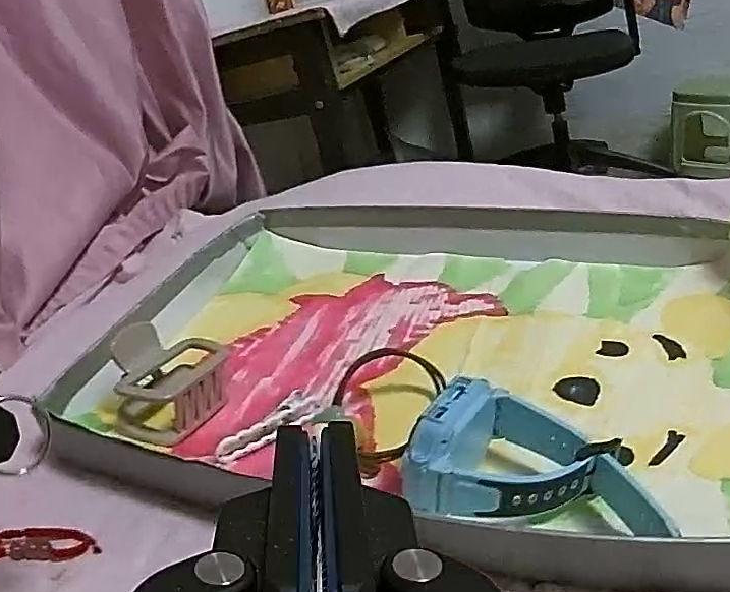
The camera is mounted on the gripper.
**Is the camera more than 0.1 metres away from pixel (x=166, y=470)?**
yep

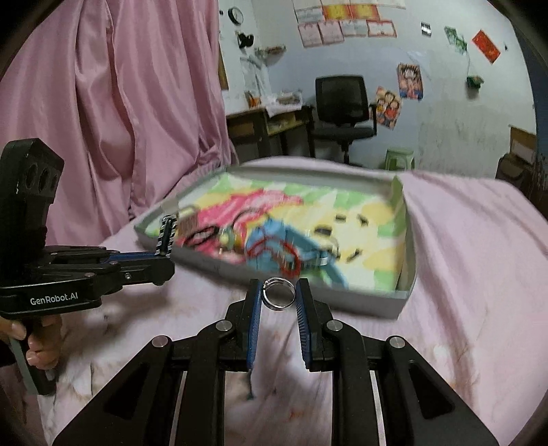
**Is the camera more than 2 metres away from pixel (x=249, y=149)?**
nope

